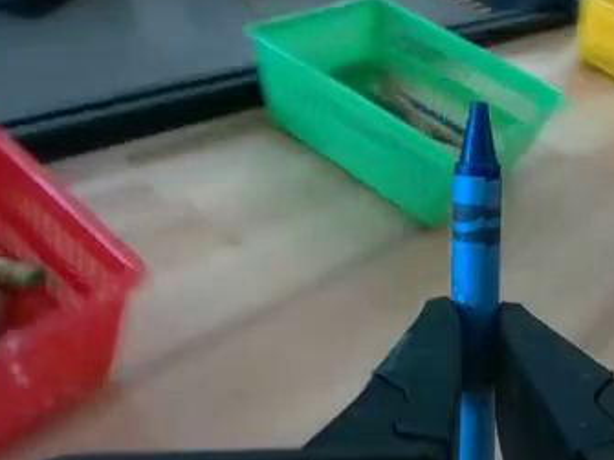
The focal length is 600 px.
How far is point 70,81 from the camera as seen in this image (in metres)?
1.939

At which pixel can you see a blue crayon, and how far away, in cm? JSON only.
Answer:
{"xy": [473, 239], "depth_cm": 9.1}

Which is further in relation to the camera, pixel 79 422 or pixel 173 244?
pixel 173 244

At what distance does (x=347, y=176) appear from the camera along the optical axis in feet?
1.099

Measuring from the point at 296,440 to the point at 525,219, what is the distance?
0.184m

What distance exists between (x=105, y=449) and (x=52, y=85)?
1885mm

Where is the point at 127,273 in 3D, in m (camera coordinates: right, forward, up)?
(-0.056, 0.203, -0.014)

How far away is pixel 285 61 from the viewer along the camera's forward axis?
0.316m

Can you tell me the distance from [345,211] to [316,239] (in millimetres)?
27

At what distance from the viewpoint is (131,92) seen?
1.153ft

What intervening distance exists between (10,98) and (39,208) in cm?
180.0

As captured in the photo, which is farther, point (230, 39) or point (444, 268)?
point (230, 39)

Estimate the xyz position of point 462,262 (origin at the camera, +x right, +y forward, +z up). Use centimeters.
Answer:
(2.5, 9.3, -0.5)

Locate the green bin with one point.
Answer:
(363, 92)

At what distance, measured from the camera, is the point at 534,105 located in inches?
12.92

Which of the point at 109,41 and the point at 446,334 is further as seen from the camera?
the point at 109,41

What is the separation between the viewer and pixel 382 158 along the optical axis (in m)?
0.301

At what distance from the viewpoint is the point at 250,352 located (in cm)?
24.8

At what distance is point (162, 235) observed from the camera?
293 mm
